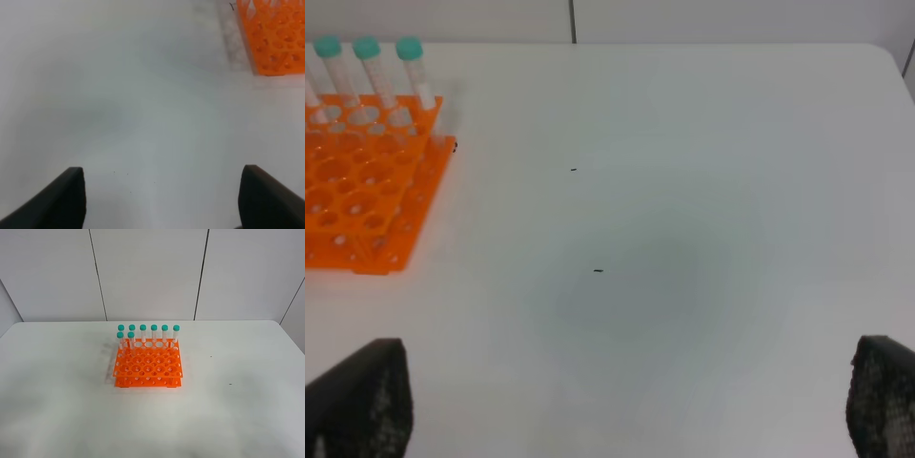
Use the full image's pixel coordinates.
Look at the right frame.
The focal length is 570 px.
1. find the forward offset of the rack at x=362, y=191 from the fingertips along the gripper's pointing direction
Along the tool axis, the rack at x=362, y=191 sits beyond the tool tip by 33.8 cm.
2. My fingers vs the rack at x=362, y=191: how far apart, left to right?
To be in line with the rack at x=362, y=191, the fingertips should slide 19.8 cm to the left.
